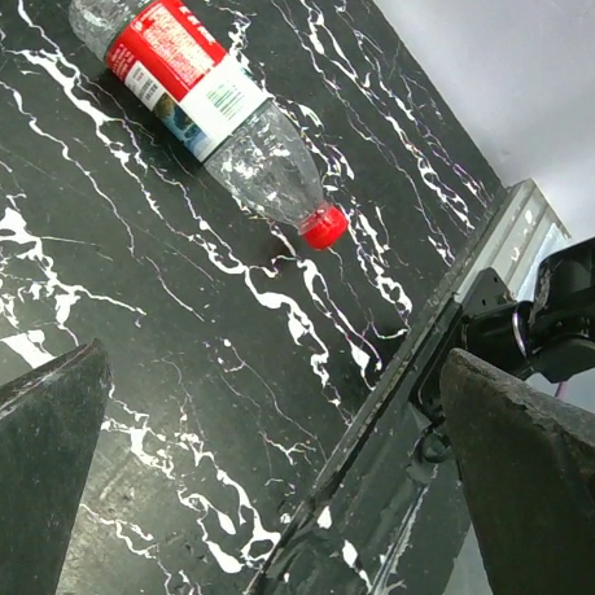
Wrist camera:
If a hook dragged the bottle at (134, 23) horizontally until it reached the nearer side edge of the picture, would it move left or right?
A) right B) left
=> B
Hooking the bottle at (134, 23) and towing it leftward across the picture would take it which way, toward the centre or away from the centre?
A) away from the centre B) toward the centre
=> A
